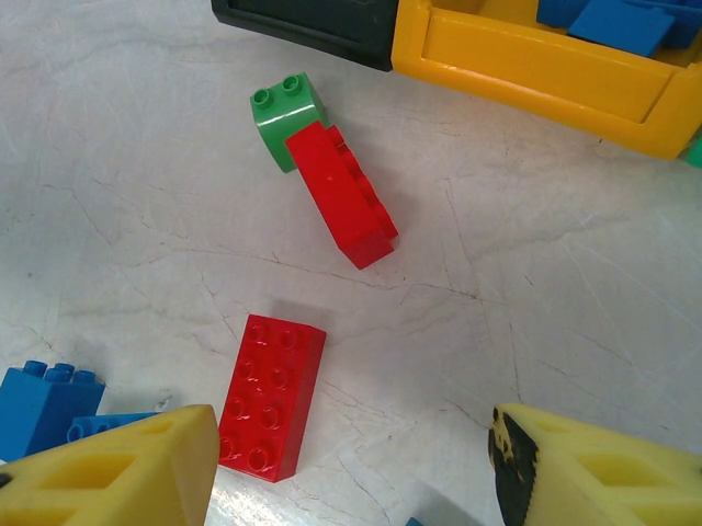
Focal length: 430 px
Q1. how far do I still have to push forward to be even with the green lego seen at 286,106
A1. 15.5 cm forward.

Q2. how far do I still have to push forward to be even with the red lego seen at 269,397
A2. 6.8 cm forward.

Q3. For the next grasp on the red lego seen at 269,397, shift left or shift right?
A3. Confirmed: left.

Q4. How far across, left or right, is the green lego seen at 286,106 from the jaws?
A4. Roughly 3.1 cm left.

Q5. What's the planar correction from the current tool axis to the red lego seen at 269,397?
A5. It's 3.4 cm left and 5.6 cm down in the gripper's frame.

